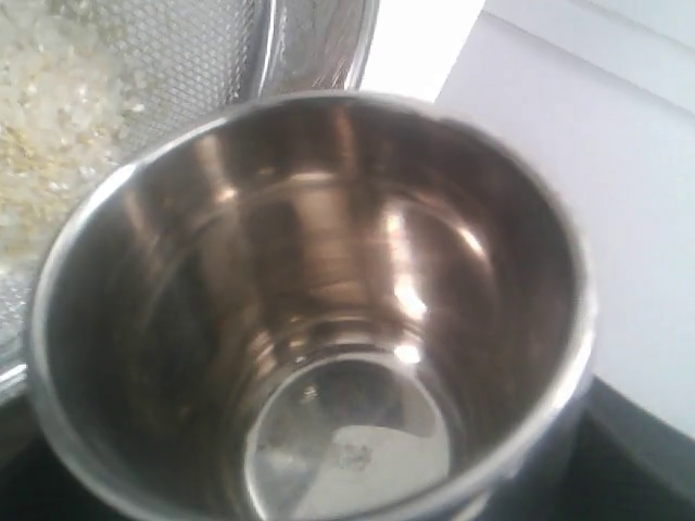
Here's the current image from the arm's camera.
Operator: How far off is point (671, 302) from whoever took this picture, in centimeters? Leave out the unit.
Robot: 66.9
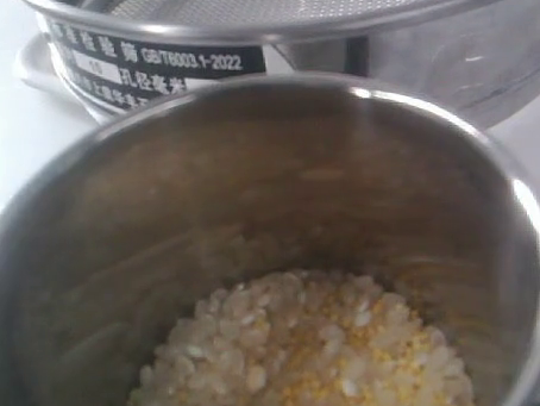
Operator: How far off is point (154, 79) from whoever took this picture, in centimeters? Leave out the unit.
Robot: 16.8
